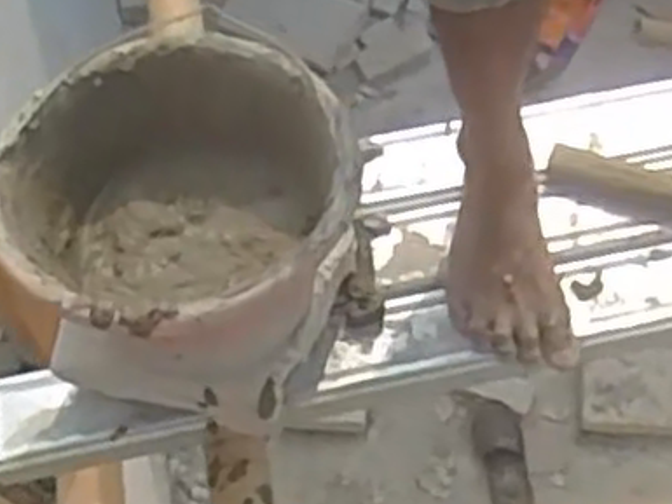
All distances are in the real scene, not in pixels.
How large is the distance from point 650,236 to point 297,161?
34.8 cm

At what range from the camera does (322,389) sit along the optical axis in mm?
980

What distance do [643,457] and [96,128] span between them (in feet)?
7.127

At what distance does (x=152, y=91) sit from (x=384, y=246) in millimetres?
251

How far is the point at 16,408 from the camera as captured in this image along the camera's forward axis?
3.237 ft

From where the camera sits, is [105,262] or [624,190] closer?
[105,262]

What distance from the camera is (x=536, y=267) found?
3.215 ft

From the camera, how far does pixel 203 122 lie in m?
0.916

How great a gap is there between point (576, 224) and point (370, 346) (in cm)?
22.1

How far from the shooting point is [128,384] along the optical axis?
95.0cm

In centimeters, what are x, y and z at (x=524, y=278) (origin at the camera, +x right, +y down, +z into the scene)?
(16.1, 2.2, 97.7)

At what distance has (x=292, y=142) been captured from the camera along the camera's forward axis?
2.936ft

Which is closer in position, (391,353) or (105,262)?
(105,262)

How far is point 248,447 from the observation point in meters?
0.992

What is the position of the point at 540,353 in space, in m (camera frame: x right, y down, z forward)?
(0.174, 0.086, 0.976)

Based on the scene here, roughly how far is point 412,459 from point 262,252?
2.059 meters

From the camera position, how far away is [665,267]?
101.7 centimetres

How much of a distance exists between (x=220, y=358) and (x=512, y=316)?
0.262 metres

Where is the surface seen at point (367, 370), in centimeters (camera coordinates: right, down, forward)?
(2.8, 10.1, 99.0)

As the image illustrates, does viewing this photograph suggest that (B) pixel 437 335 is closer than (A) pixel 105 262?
No

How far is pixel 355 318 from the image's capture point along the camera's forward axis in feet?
3.298
